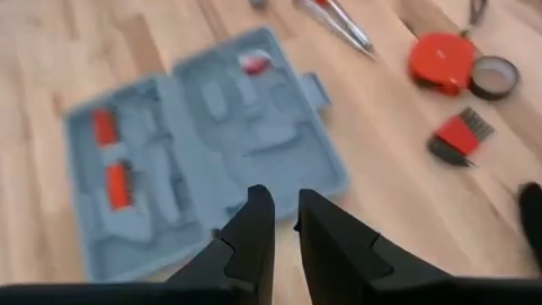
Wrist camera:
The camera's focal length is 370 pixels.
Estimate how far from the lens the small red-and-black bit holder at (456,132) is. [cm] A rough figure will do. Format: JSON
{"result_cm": 35}

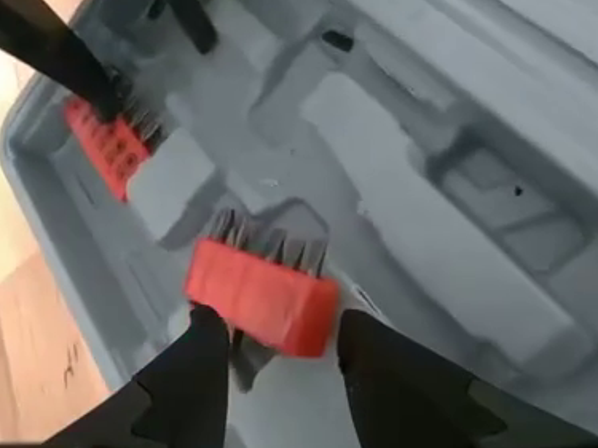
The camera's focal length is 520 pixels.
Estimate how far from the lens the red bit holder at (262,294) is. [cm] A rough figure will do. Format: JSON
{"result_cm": 13}

